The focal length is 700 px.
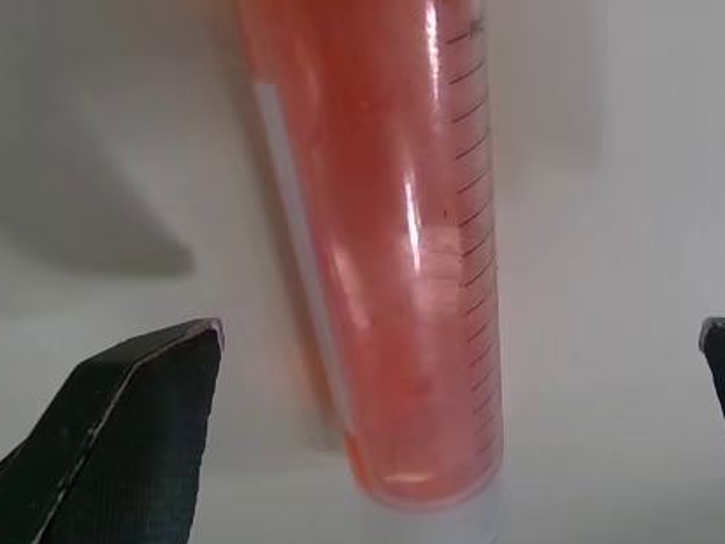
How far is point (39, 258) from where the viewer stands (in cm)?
10.5

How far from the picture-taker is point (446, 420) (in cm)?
11.6

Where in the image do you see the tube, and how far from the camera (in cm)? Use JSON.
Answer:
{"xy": [401, 244], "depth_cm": 9.7}

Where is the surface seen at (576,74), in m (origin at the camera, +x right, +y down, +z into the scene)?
(0.033, -0.030, 0.105)

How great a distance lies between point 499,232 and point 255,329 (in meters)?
0.045

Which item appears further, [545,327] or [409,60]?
[545,327]

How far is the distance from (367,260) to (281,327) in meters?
0.029

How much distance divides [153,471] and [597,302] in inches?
3.41

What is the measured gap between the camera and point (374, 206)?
93mm

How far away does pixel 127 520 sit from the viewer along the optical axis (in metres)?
0.071

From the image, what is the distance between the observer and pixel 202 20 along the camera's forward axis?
9.1 centimetres

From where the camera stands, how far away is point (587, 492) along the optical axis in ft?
0.506

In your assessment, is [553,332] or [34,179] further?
[553,332]

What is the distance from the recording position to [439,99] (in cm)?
8.7

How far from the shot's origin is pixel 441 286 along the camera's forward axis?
10.2cm

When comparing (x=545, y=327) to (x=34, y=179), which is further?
(x=545, y=327)

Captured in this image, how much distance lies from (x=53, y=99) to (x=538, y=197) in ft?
0.244

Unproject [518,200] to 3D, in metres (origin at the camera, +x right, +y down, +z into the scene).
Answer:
(0.026, -0.012, 0.115)
